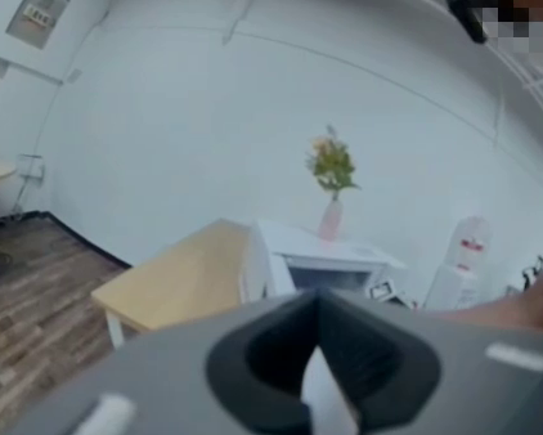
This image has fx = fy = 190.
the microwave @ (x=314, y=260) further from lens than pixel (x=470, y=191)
no
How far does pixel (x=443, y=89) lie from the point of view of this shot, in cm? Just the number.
101
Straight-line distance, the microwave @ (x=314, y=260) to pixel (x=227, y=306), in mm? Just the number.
324
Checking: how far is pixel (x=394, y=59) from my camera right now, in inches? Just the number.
41
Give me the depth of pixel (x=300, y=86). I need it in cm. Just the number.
118
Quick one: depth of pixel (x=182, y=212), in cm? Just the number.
141
